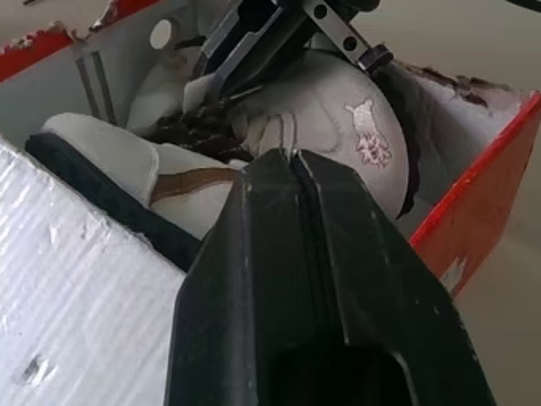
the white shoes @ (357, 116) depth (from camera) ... 9.1 in
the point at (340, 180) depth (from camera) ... 3.2 in
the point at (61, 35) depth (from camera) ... 9.7 in
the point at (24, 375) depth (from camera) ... 6.3 in
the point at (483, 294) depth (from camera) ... 9.8 in
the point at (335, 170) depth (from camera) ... 3.2 in
